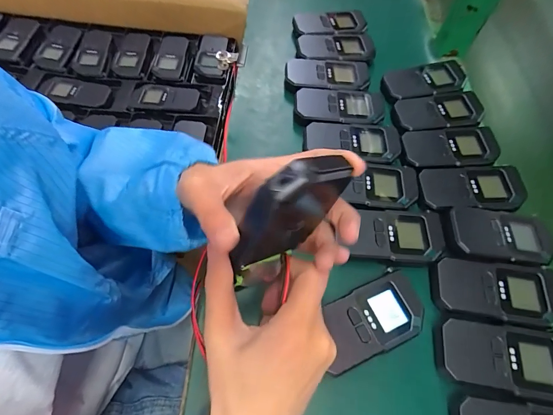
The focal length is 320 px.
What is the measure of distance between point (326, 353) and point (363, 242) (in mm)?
145

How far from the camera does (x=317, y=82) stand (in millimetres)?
429

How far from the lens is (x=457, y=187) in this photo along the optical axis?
0.36 meters

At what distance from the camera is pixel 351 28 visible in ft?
1.59

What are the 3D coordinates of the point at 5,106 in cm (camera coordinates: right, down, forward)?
(-16.1, -6.0, 19.1)

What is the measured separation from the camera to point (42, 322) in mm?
245

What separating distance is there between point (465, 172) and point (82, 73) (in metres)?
0.64

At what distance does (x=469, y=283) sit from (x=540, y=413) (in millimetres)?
109

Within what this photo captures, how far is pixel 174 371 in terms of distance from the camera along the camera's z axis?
415 mm

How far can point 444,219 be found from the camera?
34.0 centimetres

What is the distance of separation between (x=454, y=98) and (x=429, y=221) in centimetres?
19.9

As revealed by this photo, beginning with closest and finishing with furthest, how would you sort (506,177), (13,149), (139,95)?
(13,149), (506,177), (139,95)

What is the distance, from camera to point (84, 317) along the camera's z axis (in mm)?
277

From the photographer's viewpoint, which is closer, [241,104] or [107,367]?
[107,367]

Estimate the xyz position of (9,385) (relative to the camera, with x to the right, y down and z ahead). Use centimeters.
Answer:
(-19.2, 12.8, 23.1)

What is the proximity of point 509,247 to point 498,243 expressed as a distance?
1.1 centimetres

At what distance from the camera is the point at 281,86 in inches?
17.65

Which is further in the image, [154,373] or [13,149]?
[154,373]

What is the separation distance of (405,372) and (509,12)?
887 mm

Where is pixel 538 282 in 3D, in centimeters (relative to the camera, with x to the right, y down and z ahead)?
(25.6, 7.3, 31.2)

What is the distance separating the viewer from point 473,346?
0.28 metres

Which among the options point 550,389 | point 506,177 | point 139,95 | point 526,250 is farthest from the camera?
point 139,95

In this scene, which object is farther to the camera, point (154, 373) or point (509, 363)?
point (154, 373)
